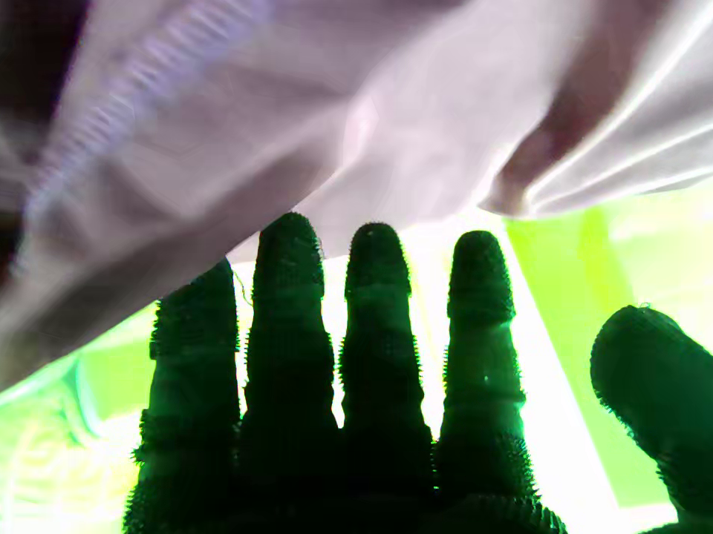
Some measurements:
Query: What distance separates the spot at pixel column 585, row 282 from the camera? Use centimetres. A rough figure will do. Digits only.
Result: 32
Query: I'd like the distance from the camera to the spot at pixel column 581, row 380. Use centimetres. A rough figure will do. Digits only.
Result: 35
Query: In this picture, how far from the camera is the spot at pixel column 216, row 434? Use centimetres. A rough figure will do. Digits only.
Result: 9
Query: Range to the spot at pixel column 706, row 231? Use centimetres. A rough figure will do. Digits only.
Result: 32
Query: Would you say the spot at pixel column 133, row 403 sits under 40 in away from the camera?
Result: yes
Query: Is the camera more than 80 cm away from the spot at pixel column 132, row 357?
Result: no
